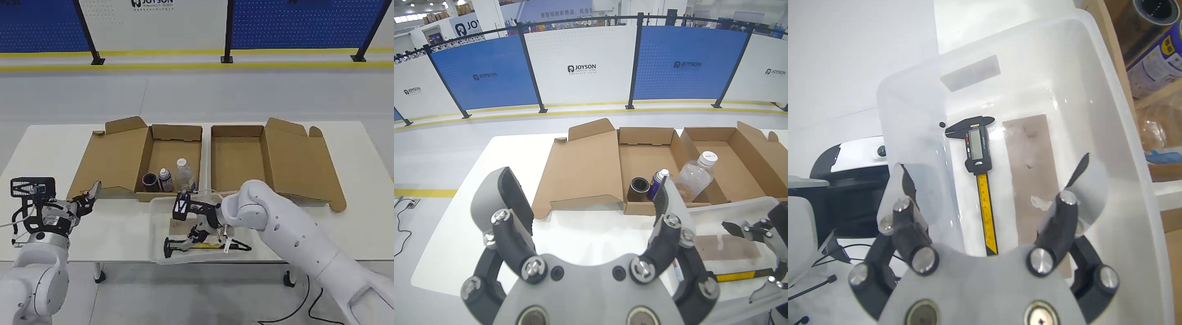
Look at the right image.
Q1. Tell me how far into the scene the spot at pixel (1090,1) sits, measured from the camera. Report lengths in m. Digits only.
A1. 0.147

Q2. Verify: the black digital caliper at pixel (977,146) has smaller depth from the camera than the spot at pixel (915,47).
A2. yes

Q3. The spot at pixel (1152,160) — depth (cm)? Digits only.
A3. 14.7

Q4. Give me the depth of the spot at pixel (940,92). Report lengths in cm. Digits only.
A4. 17.5

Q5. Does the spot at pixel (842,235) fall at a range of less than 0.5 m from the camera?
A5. no

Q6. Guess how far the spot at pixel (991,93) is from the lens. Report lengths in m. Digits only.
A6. 0.207

